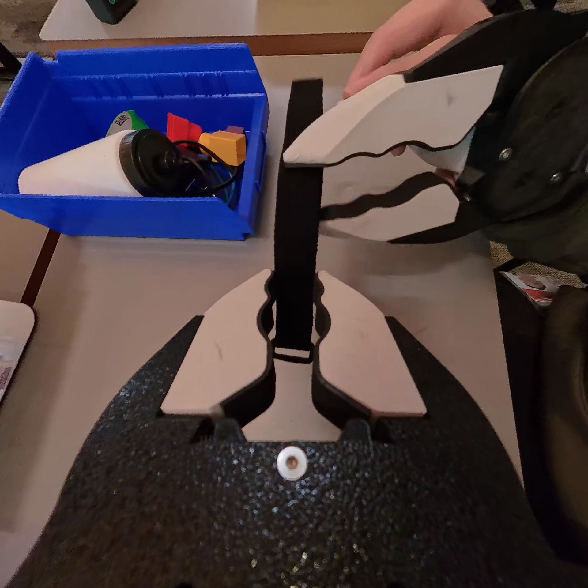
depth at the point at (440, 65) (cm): 9.6
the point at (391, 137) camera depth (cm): 11.0
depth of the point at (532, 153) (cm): 12.2
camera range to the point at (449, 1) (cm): 12.6
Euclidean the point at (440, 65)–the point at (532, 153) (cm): 6.9
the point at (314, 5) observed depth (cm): 43.2
